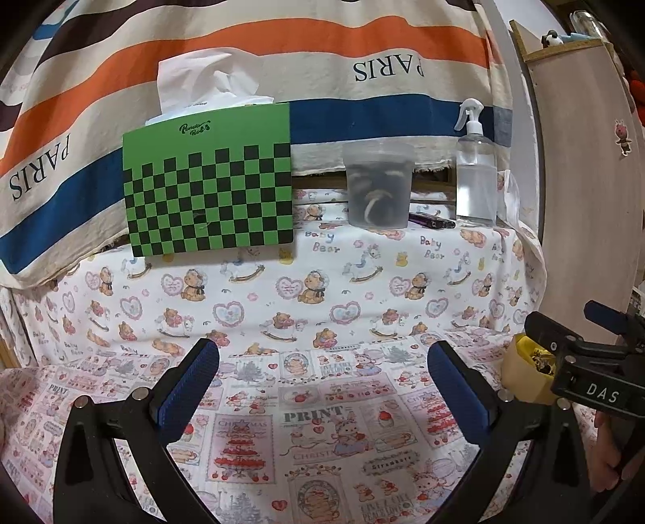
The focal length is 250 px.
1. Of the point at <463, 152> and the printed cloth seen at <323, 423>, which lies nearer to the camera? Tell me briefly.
Should be the printed cloth seen at <323, 423>.
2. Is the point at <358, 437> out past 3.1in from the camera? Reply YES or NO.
YES
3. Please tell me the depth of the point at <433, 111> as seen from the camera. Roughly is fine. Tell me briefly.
About 11in from the camera.
